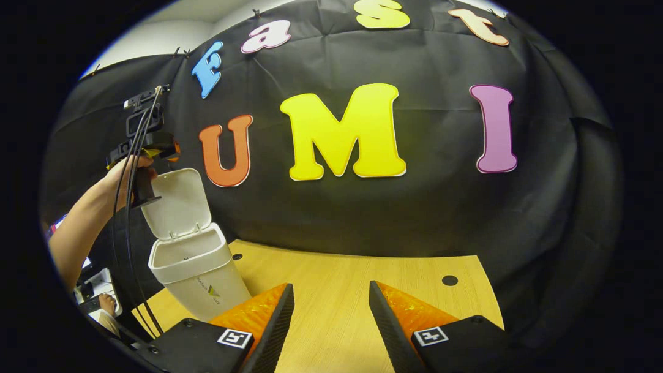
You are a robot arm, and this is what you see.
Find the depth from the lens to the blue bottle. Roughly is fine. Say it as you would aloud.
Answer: not in the image
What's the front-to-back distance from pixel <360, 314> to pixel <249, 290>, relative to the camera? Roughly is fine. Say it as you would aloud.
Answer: four inches
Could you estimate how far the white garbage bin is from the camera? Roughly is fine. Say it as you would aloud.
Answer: eleven inches
